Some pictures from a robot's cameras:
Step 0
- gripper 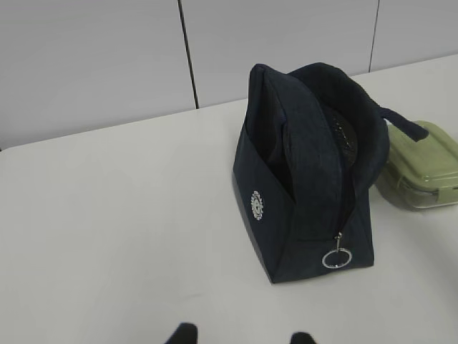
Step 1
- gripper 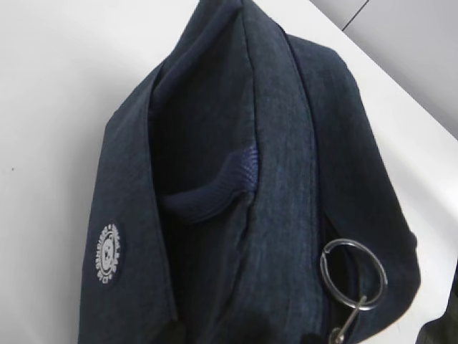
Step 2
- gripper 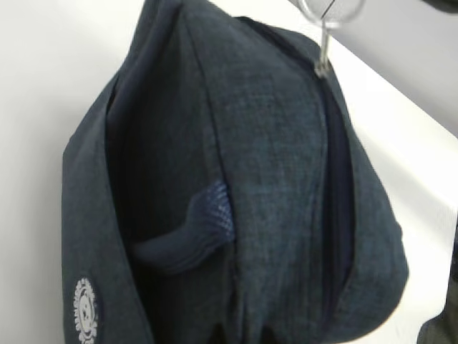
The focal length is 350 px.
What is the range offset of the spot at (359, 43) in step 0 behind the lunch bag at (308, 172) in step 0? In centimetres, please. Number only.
35.2
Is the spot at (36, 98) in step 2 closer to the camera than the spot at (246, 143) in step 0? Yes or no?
yes
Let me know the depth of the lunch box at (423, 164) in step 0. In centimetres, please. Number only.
39.2
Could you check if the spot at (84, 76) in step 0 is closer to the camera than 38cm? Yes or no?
no
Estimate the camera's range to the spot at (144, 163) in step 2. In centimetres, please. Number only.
16.1
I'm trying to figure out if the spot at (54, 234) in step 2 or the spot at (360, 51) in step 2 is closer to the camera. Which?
spot at (54, 234) in step 2
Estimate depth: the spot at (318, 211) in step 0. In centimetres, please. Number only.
29.7
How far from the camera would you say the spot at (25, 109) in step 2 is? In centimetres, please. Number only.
28.2
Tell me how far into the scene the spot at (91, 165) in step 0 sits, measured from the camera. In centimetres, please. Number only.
53.1
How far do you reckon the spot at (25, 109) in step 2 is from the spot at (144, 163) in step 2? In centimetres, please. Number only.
17.8
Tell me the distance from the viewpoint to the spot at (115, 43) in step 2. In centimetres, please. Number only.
35.6
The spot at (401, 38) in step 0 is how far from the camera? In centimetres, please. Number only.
64.9
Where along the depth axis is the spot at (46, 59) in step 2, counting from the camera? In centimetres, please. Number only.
31.4
